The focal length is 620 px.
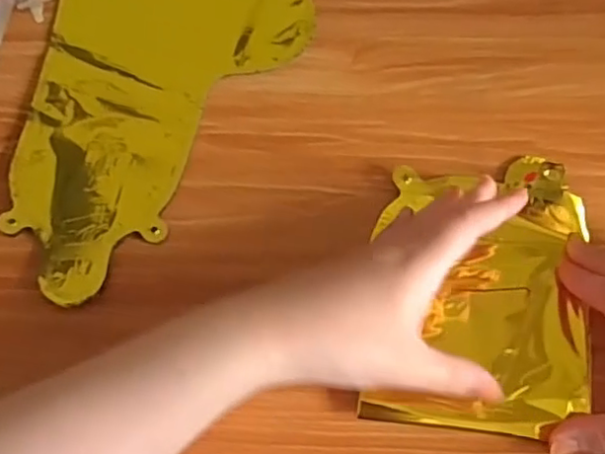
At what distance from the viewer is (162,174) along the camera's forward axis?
41.1cm

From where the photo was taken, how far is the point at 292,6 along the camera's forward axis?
46.4 cm

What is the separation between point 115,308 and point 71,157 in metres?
0.11

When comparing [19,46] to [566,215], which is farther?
[19,46]

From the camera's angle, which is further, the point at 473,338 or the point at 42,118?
the point at 42,118

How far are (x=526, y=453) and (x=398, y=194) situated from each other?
166 mm

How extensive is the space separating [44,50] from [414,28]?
26.8 cm

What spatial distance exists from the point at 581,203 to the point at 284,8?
0.25m

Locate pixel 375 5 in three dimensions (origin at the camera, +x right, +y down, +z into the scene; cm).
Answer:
(5.5, -16.5, 46.4)

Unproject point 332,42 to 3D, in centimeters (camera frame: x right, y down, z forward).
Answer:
(2.2, -13.3, 45.0)

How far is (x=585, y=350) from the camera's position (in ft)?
1.11

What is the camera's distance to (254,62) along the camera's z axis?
0.45 meters

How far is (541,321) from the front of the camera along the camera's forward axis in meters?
0.35

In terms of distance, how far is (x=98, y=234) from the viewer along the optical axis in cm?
39.3

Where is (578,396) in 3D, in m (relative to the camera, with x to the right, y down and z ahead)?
(0.152, 0.093, 0.332)

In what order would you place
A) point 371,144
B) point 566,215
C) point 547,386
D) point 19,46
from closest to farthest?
point 547,386 → point 566,215 → point 371,144 → point 19,46

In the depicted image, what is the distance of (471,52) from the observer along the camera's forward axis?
1.436ft

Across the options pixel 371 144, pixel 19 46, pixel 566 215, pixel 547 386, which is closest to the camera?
pixel 547 386

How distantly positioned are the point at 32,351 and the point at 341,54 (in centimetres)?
28.1

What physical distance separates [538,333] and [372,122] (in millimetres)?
173

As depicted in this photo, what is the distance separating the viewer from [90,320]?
384 millimetres

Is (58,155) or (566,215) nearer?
(566,215)

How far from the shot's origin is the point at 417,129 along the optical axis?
0.41 meters
